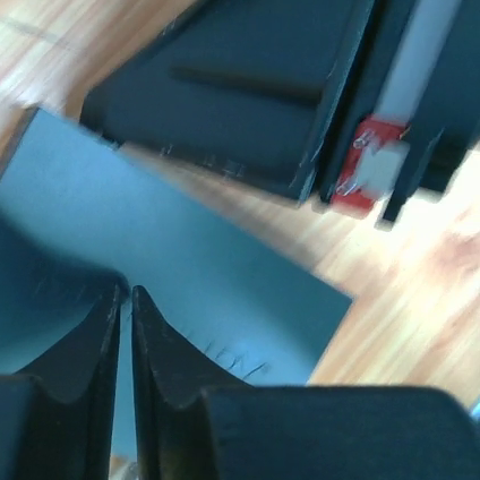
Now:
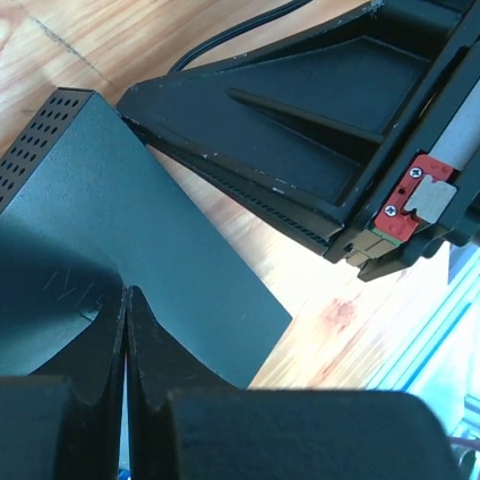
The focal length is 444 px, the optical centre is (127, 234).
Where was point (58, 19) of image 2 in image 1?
[25, 10]
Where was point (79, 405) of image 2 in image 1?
on the gripper
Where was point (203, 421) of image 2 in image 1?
on the gripper
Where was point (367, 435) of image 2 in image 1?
on the gripper
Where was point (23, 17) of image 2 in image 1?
out of view
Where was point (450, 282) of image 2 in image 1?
out of view
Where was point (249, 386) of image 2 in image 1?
on the gripper
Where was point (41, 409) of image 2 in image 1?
on the gripper
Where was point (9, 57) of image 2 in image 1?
out of view
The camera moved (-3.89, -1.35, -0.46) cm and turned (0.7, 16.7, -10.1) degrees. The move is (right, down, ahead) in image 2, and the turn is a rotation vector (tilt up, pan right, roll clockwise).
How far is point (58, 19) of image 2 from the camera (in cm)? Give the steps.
Same point in image 1: (25, 10)
Lens distortion: small
With the camera's turn undone = (25, 10) rotated by (-0.7, -16.7, 10.1) degrees = (-76, -34)
Disparity in x = -76 - 58 = -134 px
Pixels from centre = -76 - 127 = -203 px
Depth = (focal length * move right - pixels from centre * move ahead) / disparity = (444 * (-3.89) - (-203) * (-0.46)) / (-134) = (-1727.16 - 93.38) / (-134) = -1820.54 / (-134) = 13.6 cm
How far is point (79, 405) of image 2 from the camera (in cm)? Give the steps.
Same point in image 1: it moves with the camera, so can't triangulate
Depth: about 4.0 cm
